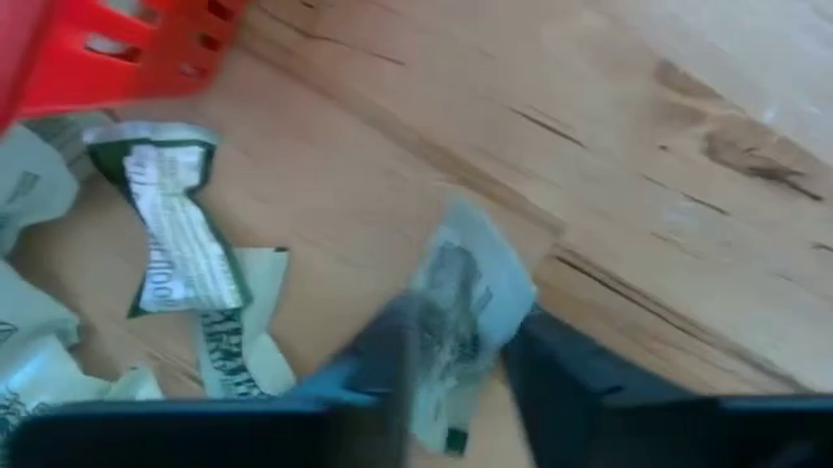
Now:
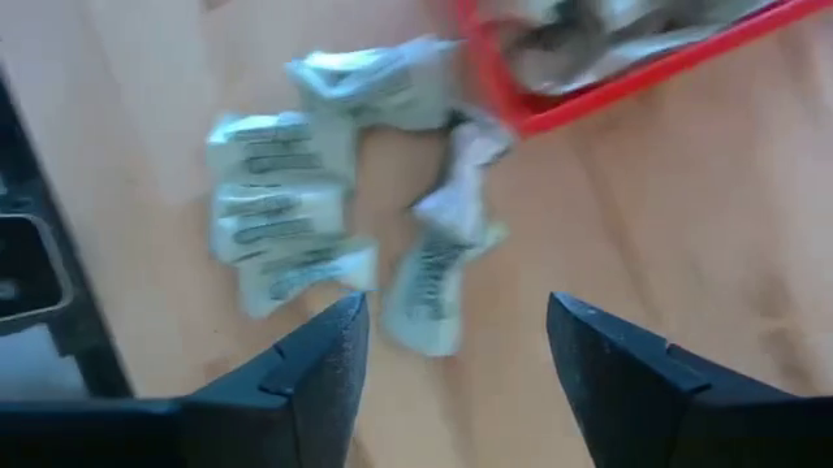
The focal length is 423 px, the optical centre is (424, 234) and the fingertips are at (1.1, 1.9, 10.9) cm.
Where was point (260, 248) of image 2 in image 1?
out of view
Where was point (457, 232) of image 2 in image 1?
[209, 298]
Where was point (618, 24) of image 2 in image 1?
out of view
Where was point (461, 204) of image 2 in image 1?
[185, 267]
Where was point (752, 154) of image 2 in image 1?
out of view
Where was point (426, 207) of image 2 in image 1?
[147, 302]
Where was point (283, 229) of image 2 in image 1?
out of view
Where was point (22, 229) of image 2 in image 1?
out of view
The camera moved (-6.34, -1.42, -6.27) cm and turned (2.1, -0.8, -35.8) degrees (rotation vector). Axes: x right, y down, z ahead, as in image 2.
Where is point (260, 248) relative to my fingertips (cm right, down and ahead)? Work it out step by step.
In image 1: out of view, so can't triangulate
Depth by eye ≈ 16.9 cm
Right of the camera = (x − centre x) × depth / focal length = (260 − 424) × 16.9 / 423 = -6.6 cm
Down from the camera = (y − centre y) × depth / focal length = (248 − 234) × 16.9 / 423 = 0.6 cm
From the fingertips = (right, down, depth) − fingertips = (-6.6, 0.6, 16.9) − (1.1, 1.9, 10.9) = (-7.7, -1.3, 6.0) cm
Would closing now pinch that exact spot? no
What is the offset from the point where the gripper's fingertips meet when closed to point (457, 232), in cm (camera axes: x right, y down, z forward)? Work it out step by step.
In image 1: (209, 298)
Lens distortion: small
Without the rotation = (209, 298) rotated by (-2.1, 0.8, 35.8) degrees = (214, 177)
Shift in x = 214 − 457 = -243 px
Pixels from centre = 214 − 424 = -210 px
Depth = (focal length × move right − pixels from centre × move ahead) / shift = (423 × (-6.34) − (-210) × (-6.27)) / (-243) = (-2681.82 − 1316.7) / (-243) = -3998.52 / (-243) = 16.5 cm
Right of the camera = (x − centre x) × depth / focal length = (457 − 424) × 16.5 / 423 = 1.3 cm
Down from the camera = (y − centre y) × depth / focal length = (232 − 234) × 16.5 / 423 = -0.1 cm
From the fingertips = (right, down, depth) − fingertips = (1.3, -0.1, 16.5) − (1.1, 1.9, 10.9) = (0.2, -2.0, 5.6) cm
Would closing now pinch that exact spot? no
